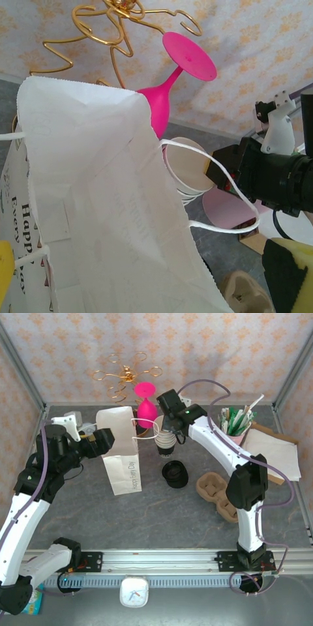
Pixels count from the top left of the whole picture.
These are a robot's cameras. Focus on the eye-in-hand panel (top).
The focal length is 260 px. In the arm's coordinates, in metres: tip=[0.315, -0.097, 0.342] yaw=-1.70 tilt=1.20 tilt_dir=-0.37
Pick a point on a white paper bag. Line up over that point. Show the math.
White paper bag: pixel (104, 196)
Going straight down, the gripper lands at: (49, 301)
Offset right in the picture ≈ 0.063 m
Offset up in the picture ≈ 0.135 m
Picture right, in the arm's axes = (cos(yaw), sin(yaw)) = (cos(-1.70), sin(-1.70)) = (-0.129, -0.992)
Picture up, in the arm's axes = (-sin(yaw), cos(yaw)) = (0.992, -0.129)
Move = offset right × picture right + offset up × picture up = 0.063 × (-0.129, -0.992) + 0.135 × (0.992, -0.129) = (0.126, -0.080) m
Target = tip + move = (0.315, -0.097) + (0.126, -0.080) = (0.441, -0.177) m
Length of the move = √(0.126² + (-0.080)²) = 0.149 m
Lined up to begin with (within 0.02 m)? 0.149 ≥ 0.02, so no
